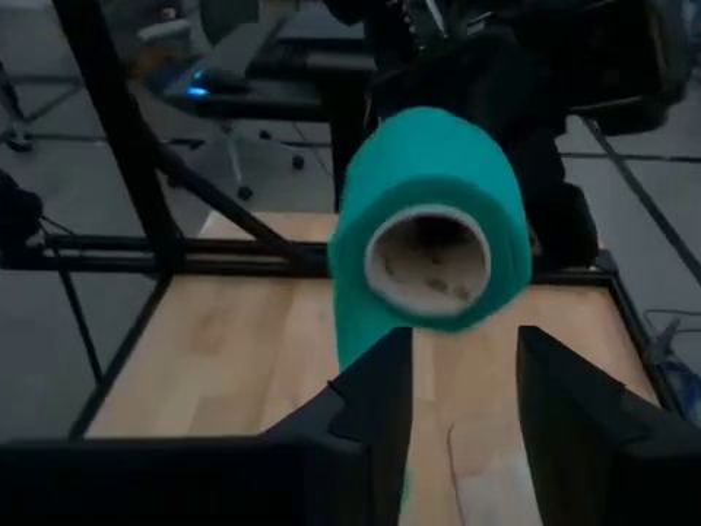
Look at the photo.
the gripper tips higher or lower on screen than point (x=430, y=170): lower
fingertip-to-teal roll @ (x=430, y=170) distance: 0.042 m
